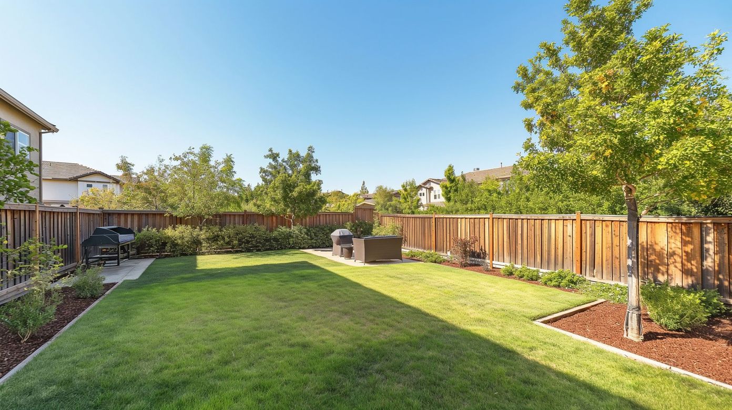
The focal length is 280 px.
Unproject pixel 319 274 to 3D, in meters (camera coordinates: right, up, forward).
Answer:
(-1.30, -1.96, 7.83)

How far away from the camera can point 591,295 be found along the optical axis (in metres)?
5.64

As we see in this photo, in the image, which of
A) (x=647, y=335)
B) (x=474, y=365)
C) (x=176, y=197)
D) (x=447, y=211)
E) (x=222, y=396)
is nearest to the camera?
(x=222, y=396)

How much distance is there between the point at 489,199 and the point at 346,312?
10.4 m

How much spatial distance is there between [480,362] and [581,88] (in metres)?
4.32

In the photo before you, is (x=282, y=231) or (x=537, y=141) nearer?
(x=537, y=141)

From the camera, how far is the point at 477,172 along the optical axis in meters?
41.9

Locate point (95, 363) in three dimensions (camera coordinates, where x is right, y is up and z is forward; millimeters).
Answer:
(-2797, -1639, 2875)

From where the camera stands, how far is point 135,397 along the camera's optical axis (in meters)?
2.33

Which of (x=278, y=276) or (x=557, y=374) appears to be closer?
(x=557, y=374)

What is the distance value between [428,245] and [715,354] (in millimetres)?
8433

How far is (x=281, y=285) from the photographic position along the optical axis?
6508mm

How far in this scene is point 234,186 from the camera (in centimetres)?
1388

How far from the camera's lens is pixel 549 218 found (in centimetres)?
745

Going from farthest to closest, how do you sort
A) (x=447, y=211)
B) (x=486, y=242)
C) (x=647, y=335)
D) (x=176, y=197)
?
1. (x=447, y=211)
2. (x=176, y=197)
3. (x=486, y=242)
4. (x=647, y=335)

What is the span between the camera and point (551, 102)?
5.76m

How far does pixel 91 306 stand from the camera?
16.0 feet

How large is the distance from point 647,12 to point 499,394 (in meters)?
8.40

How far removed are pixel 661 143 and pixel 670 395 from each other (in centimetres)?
253

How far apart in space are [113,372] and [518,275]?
321 inches

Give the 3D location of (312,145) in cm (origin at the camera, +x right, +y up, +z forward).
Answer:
(-344, 382, 1794)

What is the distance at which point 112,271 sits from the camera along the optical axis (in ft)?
27.7

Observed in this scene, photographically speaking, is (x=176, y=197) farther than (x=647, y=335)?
Yes
